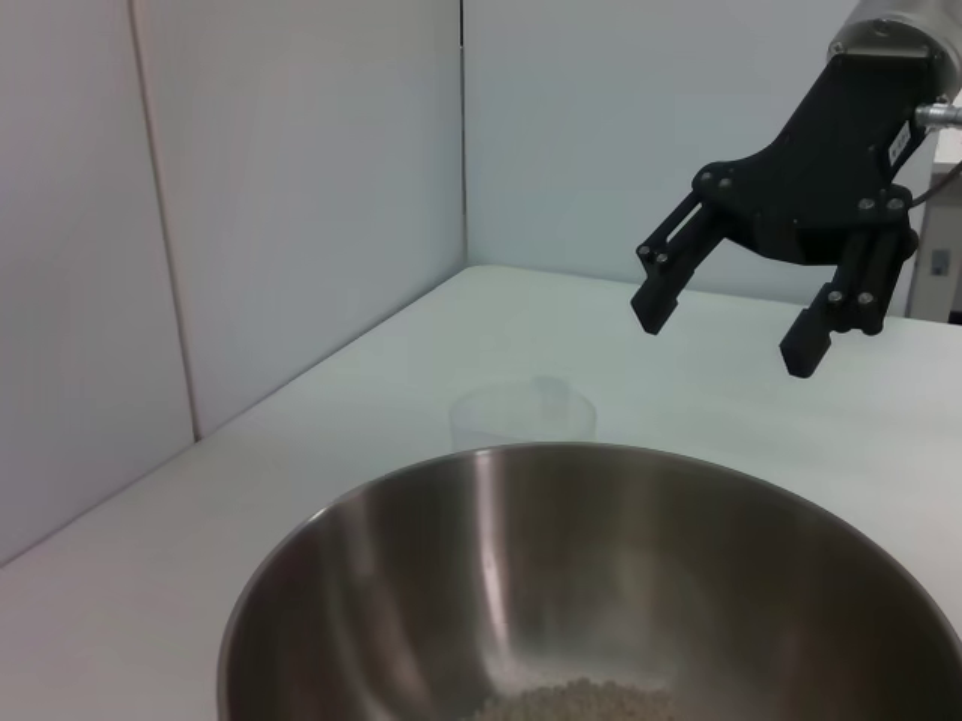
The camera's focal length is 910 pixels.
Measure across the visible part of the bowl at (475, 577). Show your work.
Actual size ≈ 21.9 cm
Edges: (250, 582), (917, 582)
Size in pixels = 917 - 250 = 667 px
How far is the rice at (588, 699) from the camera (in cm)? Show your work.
Actual size ≈ 7.2 cm
Edges: (489, 699), (672, 699)
Size in pixels = 672 - 489 = 183 px
Depth = focal length × actual size / size in pixels = 910 × 7.2 / 183 = 35.8 cm
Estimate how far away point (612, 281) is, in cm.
82.9
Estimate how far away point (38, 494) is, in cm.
46.7
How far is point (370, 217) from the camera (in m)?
0.710
